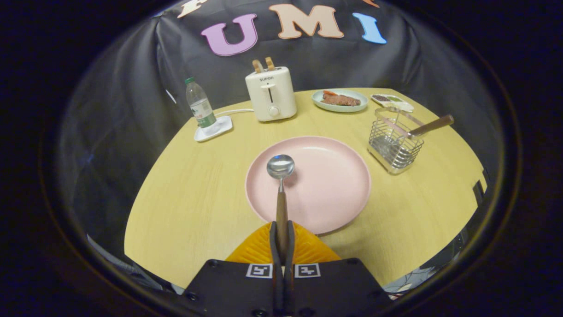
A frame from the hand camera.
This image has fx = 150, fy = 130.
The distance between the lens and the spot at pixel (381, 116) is 21.9 cm.
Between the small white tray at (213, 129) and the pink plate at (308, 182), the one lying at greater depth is the small white tray.
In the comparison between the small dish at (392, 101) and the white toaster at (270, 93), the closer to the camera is the white toaster.
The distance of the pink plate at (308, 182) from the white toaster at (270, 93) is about 28.7 cm.
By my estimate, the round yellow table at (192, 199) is 27.4 cm from the camera.
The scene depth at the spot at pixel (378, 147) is 25.7 cm.
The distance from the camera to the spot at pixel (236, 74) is 64.6 cm.
